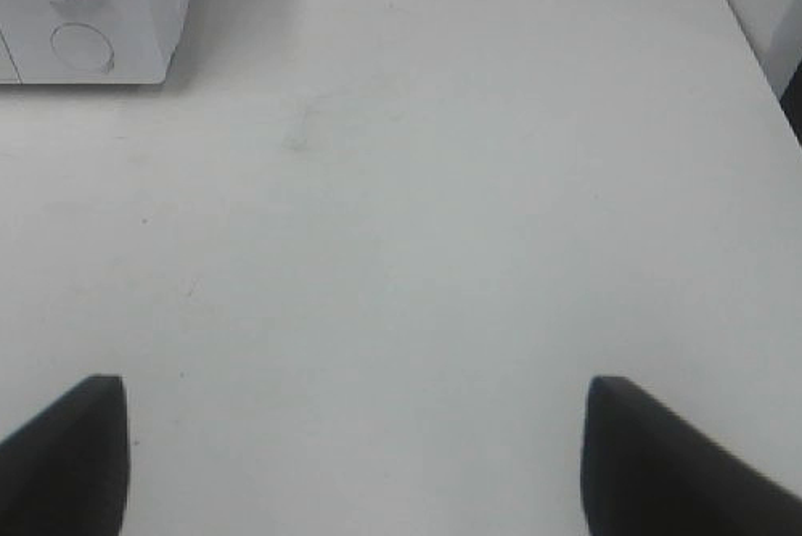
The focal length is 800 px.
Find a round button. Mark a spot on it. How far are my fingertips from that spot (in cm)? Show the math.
Where the fingertips would meet: pixel (359, 430), depth: about 12.0 cm
Round button: pixel (81, 47), depth: about 49.6 cm
Forward = object depth - fingertip depth = 49.6 - 12.0 = 37.6 cm
Right of the fingertips: about -17.1 cm
Down from the fingertips: about -13.8 cm
Distance = sqrt(forward^2 + right^2 + down^2) = sqrt(37.6^2 + (-17.1)^2 + (-13.8)^2) = 43.6 cm
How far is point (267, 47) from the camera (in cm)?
57.0
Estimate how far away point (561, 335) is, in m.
0.413
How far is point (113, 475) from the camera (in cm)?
11.1
